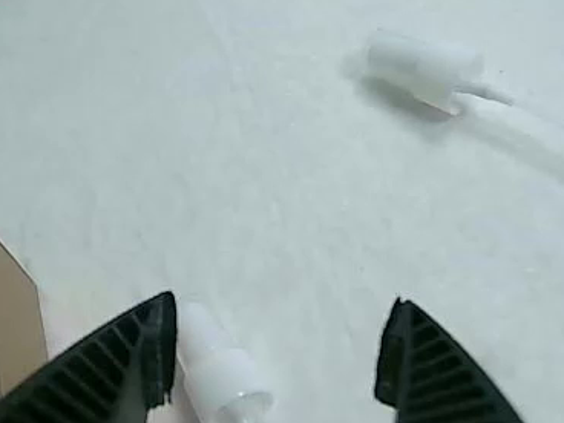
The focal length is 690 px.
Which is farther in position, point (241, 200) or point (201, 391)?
point (241, 200)

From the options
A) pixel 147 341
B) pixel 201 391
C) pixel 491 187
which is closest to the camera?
pixel 147 341

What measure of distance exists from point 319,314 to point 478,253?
0.060 meters

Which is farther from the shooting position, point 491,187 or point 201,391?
point 491,187

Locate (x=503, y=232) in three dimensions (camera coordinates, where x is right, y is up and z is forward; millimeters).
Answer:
(78, -8, 254)

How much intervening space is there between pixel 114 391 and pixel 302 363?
0.433 feet

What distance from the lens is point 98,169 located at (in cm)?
29.8

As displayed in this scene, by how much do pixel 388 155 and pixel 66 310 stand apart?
0.460 ft

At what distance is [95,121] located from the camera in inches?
12.45

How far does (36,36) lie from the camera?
0.362 metres

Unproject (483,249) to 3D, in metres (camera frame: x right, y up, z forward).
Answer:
(0.070, -0.013, 0.251)

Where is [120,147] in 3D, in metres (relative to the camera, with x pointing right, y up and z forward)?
(-0.072, 0.028, 0.304)

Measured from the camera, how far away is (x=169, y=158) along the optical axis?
0.296 meters

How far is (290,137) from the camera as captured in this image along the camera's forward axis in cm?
29.5

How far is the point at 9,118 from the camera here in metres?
0.326

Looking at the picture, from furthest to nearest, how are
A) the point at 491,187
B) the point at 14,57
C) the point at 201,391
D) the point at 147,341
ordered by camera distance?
the point at 14,57 → the point at 491,187 → the point at 201,391 → the point at 147,341

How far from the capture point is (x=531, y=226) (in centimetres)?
25.5

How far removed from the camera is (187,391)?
217mm

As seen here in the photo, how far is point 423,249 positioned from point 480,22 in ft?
0.410

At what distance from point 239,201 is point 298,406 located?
89 millimetres

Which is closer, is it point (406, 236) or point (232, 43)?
point (406, 236)

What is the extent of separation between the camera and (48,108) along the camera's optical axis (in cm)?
32.7

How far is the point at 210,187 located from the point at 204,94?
5.6 cm
